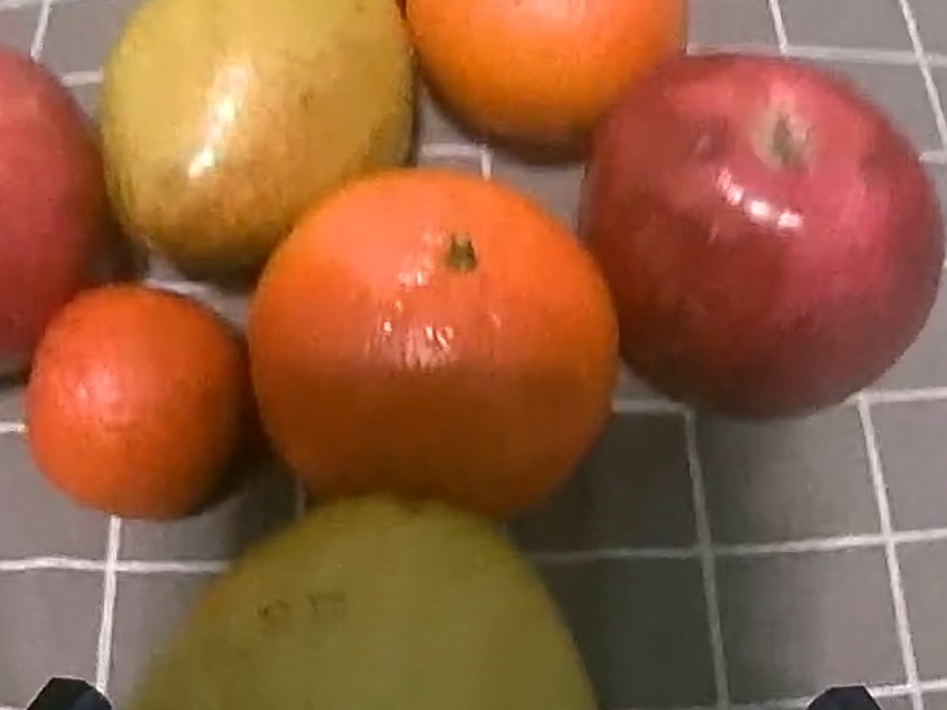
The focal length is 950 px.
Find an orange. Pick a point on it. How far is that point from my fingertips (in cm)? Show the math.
Where the fingertips would meet: at (464, 707), depth ≈ 12.9 cm
Orange: at (432, 330), depth ≈ 14.6 cm
Forward = object depth - fingertip depth = 14.6 - 12.9 = 1.7 cm
Right of the fingertips ≈ -0.5 cm
Down from the fingertips ≈ -5.4 cm
Straight-line distance = √(forward² + right² + down²) = √(1.7² + (-0.5)² + (-5.4)²) = 5.7 cm
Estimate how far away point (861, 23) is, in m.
0.224
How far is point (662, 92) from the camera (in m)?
0.160
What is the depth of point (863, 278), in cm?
15.1
